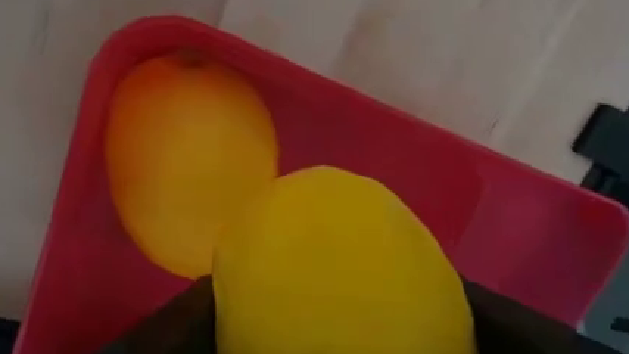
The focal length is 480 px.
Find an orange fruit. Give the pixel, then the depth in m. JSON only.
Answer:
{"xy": [186, 161], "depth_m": 0.135}

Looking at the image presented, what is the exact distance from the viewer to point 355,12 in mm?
186

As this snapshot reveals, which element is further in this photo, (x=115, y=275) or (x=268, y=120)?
(x=115, y=275)

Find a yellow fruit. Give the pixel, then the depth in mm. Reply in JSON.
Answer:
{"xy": [342, 325], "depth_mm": 74}

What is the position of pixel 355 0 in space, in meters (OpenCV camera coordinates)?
(0.015, -0.066, 0.184)

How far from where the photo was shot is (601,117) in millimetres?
240

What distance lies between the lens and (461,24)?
20.3 centimetres

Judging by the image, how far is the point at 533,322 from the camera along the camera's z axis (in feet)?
0.25

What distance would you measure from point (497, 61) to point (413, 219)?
0.15 meters

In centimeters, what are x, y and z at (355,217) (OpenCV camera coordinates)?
(0.7, 0.7, 8.4)

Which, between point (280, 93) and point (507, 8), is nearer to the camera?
point (280, 93)

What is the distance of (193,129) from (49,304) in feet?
0.24

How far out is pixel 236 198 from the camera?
14.3cm

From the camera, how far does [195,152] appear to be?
13.5 cm

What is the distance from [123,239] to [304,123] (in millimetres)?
82

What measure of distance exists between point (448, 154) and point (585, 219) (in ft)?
0.20

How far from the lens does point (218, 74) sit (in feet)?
0.47

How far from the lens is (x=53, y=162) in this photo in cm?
16.8

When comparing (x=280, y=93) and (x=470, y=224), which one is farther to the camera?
(x=470, y=224)
